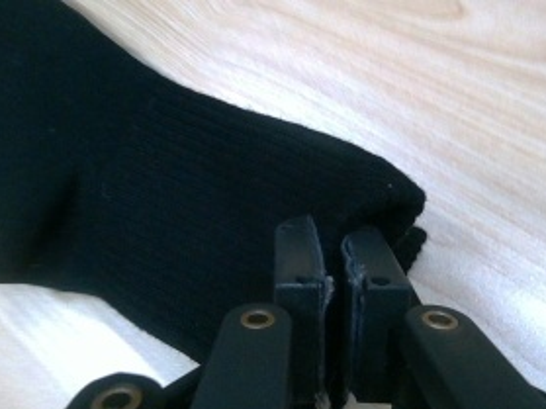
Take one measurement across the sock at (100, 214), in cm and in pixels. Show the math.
True span ~ 8.8 cm
Edges: (65, 288), (166, 80)
Apparent span = sqrt((166 - 65)**2 + (288 - 80)**2) = 231 px
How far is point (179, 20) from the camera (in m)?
0.196
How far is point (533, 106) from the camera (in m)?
0.160
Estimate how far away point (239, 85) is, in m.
0.179
